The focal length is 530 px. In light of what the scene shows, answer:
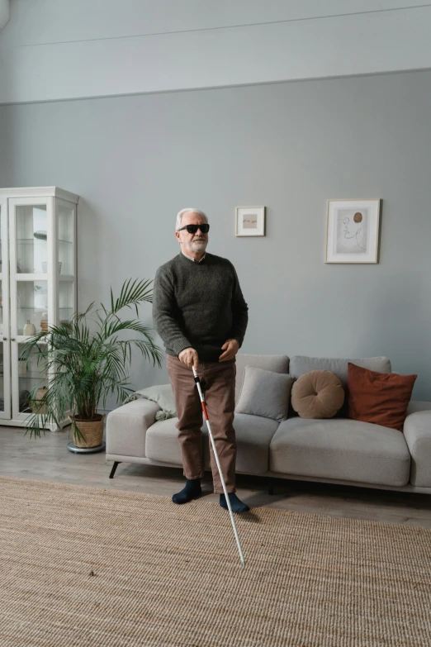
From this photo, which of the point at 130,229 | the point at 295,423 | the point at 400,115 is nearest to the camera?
the point at 295,423

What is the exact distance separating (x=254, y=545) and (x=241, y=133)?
3042 millimetres

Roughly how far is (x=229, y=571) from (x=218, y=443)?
0.71 metres

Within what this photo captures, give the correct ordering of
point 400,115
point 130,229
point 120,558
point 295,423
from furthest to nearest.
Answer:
point 130,229 > point 400,115 > point 295,423 > point 120,558

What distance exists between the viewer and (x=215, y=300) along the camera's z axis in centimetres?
278

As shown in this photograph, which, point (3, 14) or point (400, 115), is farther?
point (3, 14)

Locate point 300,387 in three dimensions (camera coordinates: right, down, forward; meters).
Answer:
(0.54, 0.40, 3.36)

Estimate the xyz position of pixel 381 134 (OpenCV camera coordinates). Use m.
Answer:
(1.20, -1.37, 3.85)

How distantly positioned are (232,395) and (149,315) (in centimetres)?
183

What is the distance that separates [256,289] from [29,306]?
1899 millimetres

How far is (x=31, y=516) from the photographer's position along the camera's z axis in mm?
2680

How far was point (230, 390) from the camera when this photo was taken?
281 cm

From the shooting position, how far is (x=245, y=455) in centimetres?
298

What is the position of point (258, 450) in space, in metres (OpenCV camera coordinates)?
(0.24, 0.71, 2.96)

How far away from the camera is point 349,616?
190 cm

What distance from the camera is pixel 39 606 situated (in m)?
1.95

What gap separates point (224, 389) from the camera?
279 cm

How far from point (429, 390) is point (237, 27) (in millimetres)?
3104

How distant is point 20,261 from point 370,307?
285cm

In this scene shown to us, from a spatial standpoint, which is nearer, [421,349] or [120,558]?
[120,558]

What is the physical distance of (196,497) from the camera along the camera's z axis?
2934mm

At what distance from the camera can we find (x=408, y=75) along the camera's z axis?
148 inches

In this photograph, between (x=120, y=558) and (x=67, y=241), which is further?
(x=67, y=241)
